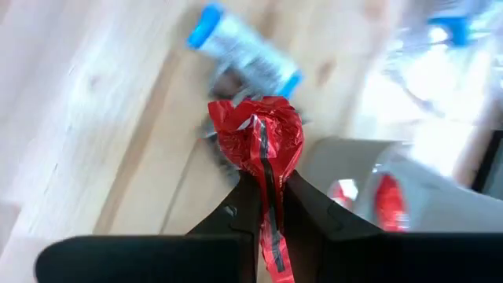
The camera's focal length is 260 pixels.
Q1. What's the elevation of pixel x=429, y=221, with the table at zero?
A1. It's 1.6 centimetres up.

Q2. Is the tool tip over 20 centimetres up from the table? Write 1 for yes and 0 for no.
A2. 0

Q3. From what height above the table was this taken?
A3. The camera is at 19.4 centimetres.

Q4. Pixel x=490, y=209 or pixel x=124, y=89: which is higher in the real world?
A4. Pixel x=490, y=209 is higher.

